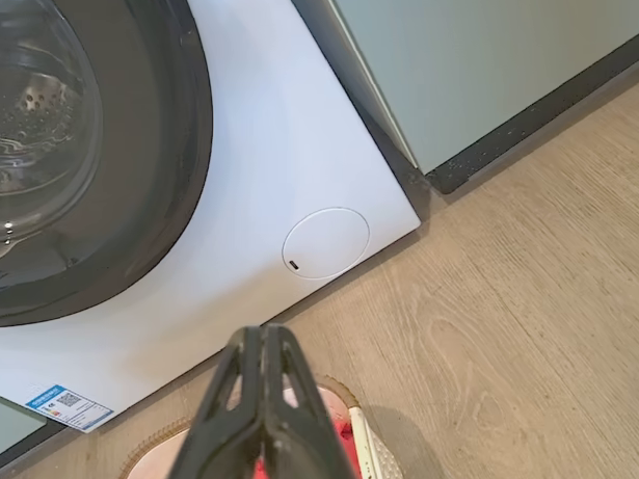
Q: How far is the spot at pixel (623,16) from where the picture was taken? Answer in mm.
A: 601 mm.
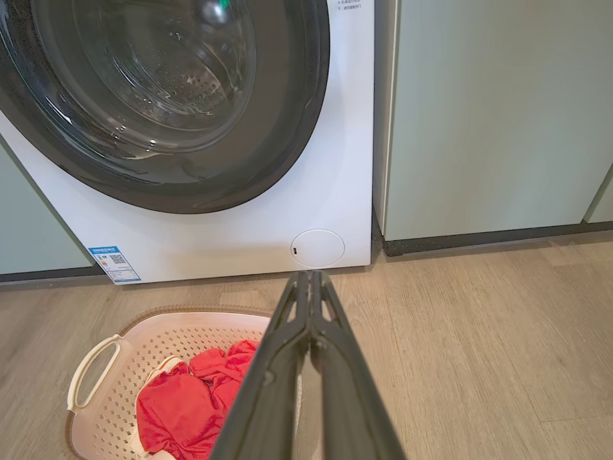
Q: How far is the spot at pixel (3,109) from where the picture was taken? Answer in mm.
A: 441 mm.
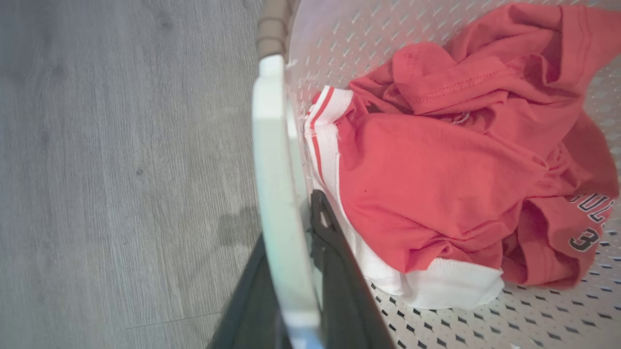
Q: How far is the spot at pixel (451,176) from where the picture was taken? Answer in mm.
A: 162 mm.
